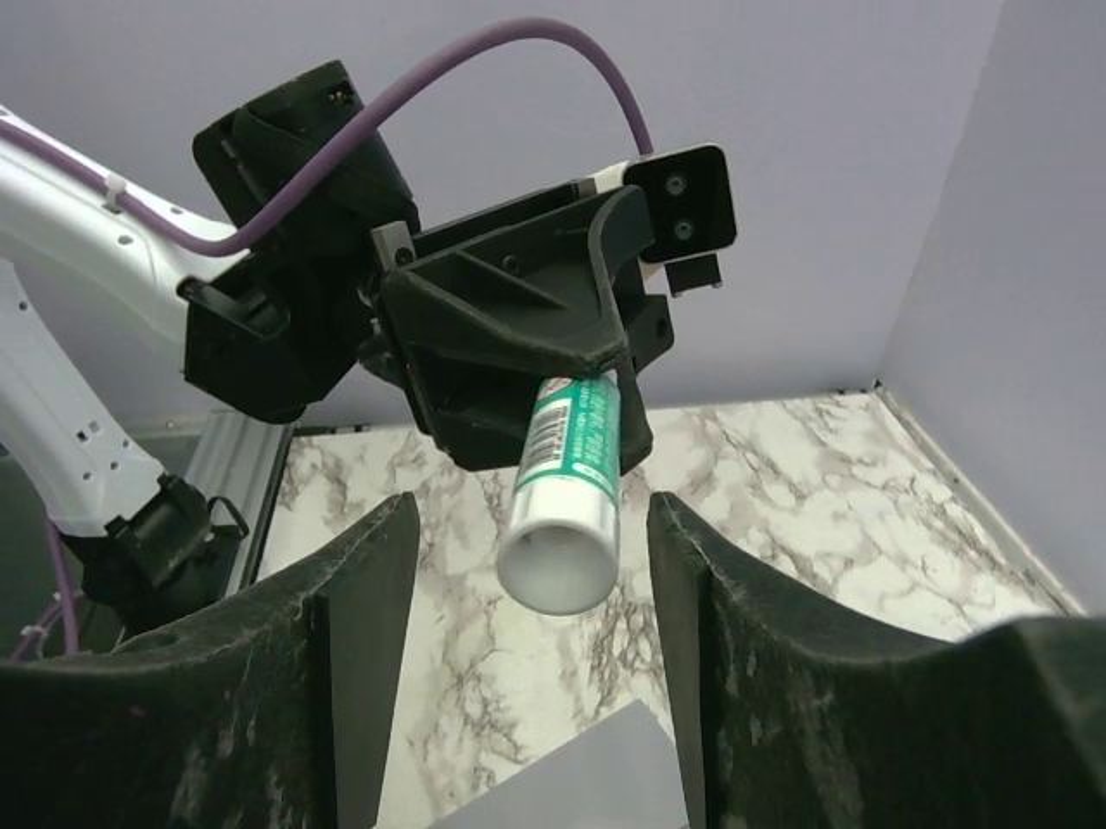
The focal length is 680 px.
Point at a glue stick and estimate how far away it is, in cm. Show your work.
Pixel: (559, 551)
Edges: (513, 491), (617, 493)
Span in the image = √((617 - 513)² + (493 - 491)²) = 104 px
True span ≈ 1.8 cm
Depth = focal length · true span / span in the image = 680 · 1.8 / 104 = 11.8 cm
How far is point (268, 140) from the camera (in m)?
0.252
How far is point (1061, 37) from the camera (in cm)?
58.0
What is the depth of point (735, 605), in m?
0.083
